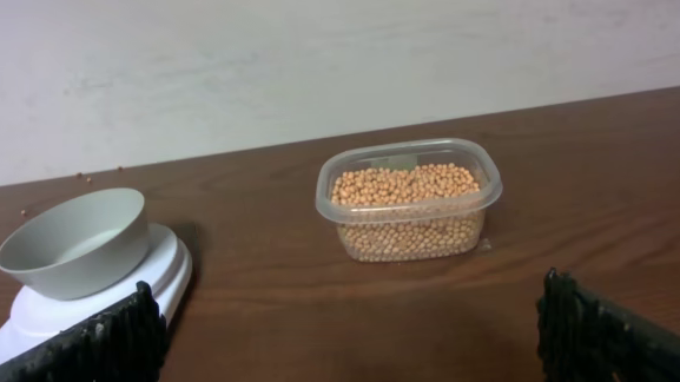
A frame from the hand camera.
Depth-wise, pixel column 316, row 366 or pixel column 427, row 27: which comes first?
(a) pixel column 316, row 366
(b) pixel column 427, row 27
(a)
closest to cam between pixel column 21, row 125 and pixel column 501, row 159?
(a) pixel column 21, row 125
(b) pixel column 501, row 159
(b)
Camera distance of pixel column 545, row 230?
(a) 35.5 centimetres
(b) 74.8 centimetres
(a)
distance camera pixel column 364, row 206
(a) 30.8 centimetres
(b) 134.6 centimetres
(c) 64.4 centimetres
(a)
